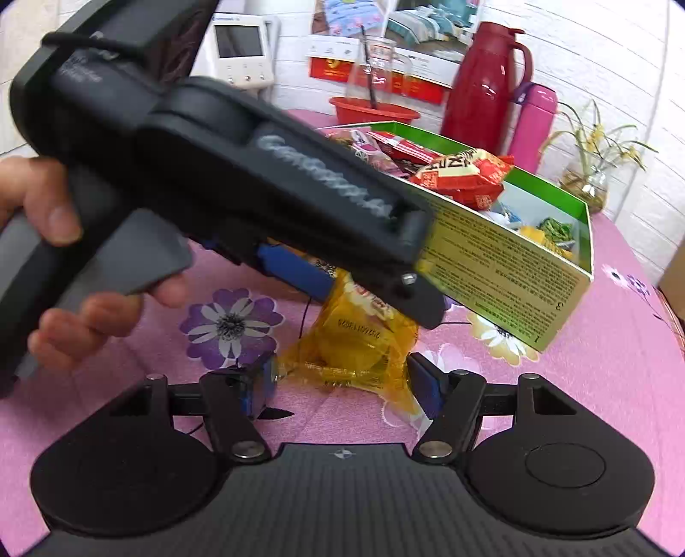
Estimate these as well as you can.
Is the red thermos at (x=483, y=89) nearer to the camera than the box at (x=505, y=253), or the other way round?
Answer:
The box is the nearer one.
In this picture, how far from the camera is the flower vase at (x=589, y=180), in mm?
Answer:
442 millimeters or so.
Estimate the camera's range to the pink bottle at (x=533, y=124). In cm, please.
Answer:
42.2 centimeters or so.
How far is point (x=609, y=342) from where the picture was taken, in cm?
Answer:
About 21.0 centimeters.
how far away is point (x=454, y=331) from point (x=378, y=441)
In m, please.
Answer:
I'd say 0.096 meters.
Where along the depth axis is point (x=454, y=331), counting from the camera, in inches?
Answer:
Looks like 8.0 inches.
